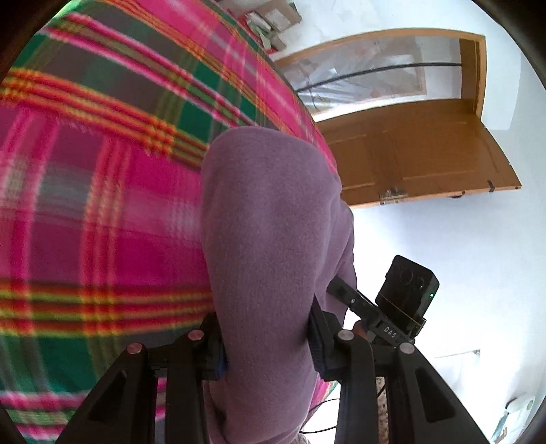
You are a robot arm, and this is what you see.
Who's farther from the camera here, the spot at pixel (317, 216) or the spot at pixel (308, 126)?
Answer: the spot at pixel (308, 126)
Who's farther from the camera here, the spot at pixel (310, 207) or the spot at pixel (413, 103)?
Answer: the spot at pixel (413, 103)
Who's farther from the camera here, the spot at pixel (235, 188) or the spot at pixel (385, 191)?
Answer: the spot at pixel (385, 191)
